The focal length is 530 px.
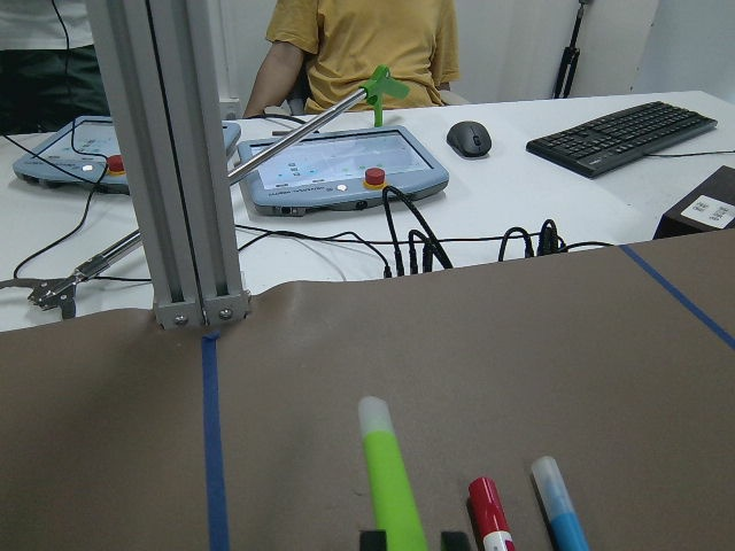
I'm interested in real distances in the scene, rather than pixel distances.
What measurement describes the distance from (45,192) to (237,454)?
0.659 meters

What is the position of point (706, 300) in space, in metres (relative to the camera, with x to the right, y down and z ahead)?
(0.299, 0.023, 0.466)

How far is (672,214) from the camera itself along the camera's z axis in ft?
2.174

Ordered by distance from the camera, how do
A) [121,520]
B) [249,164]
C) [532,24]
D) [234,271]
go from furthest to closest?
[532,24] → [249,164] → [234,271] → [121,520]

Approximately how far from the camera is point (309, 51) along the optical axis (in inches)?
56.55

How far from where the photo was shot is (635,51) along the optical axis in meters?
1.928

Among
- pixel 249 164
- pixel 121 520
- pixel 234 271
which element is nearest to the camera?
pixel 121 520

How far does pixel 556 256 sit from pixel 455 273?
0.109 m

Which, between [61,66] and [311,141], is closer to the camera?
[311,141]

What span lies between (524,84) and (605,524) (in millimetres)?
2241

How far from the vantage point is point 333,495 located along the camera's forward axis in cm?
30.5

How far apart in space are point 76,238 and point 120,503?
1.643 feet

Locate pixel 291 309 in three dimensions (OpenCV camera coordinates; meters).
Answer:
(-0.062, 0.029, 0.430)

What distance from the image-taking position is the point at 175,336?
40.1 centimetres

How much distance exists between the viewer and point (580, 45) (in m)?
2.148

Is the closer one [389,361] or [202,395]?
[202,395]

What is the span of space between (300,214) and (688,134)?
806 mm

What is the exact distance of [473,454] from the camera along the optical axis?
331 millimetres

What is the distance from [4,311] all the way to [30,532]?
37.9 centimetres

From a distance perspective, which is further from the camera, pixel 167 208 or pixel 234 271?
pixel 234 271

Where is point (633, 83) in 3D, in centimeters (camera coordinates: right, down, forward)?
(98.2, -70.5, 195.5)

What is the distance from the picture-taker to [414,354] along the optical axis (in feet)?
1.309

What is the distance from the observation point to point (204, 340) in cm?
39.9
